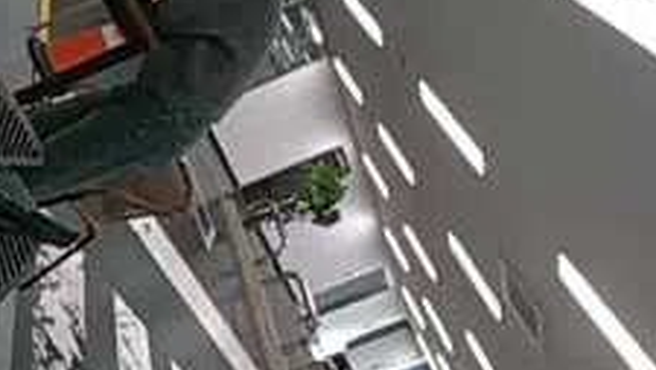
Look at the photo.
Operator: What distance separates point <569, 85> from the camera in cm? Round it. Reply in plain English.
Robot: Roughly 371 centimetres from the viewpoint.
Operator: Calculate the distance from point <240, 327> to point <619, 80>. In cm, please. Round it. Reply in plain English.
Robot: 467 centimetres
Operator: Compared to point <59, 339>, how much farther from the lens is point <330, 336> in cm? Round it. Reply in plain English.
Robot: 603 centimetres.
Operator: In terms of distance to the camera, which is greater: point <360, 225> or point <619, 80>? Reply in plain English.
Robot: Probably point <360, 225>.
